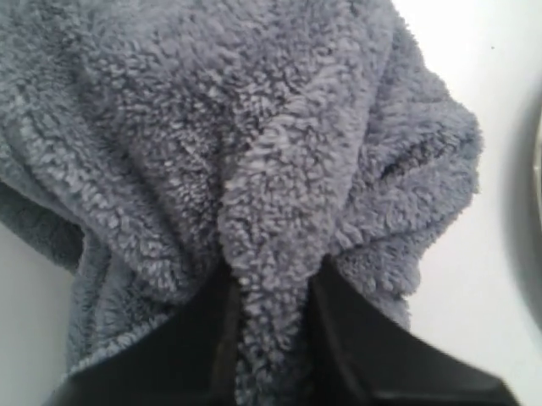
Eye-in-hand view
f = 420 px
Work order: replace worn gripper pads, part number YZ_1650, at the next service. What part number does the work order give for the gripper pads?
The part number given is YZ_1650.

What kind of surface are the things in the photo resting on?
A plain white surface

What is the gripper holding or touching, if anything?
The gripper's dark fingers appear to be touching the fluffy grey cloth.

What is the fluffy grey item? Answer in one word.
Towel

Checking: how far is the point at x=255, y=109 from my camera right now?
Roughly 10.9 cm.

